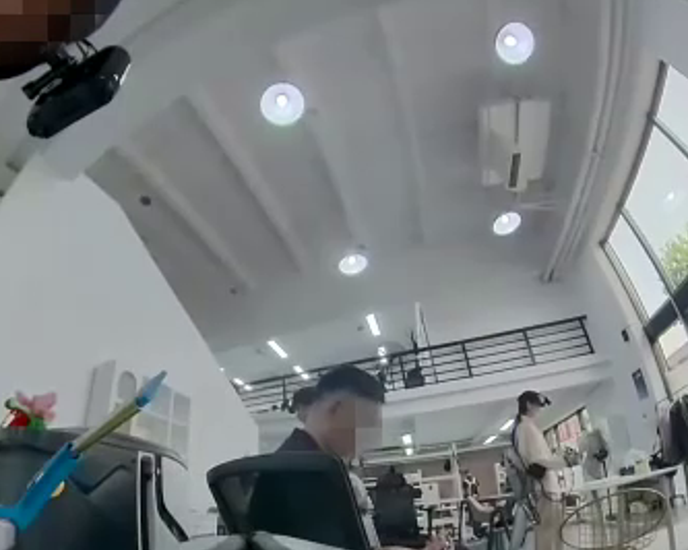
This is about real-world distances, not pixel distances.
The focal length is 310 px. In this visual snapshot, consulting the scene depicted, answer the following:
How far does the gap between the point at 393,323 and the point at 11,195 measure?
21.764 ft

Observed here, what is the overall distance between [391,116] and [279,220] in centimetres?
267.2

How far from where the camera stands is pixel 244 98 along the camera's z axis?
15.163ft

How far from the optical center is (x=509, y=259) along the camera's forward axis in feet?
22.757

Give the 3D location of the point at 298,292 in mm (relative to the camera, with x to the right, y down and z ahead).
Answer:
(-1001, 373, 7110)

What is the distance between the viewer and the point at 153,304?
2.798 metres

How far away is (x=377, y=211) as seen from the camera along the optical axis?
6.390 meters

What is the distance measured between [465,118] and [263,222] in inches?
154.18

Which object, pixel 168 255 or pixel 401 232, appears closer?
pixel 168 255

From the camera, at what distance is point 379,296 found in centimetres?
688.8

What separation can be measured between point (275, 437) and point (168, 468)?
210.99 inches

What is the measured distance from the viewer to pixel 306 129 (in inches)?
200.90

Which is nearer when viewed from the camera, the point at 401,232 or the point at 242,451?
the point at 242,451

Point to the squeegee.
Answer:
[106,429]

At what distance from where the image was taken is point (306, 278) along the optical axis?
7.173 meters

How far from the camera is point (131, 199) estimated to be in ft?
15.986

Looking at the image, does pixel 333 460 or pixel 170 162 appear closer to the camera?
pixel 333 460

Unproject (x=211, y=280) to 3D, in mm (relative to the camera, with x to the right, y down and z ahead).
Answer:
(-2871, 7, 6603)
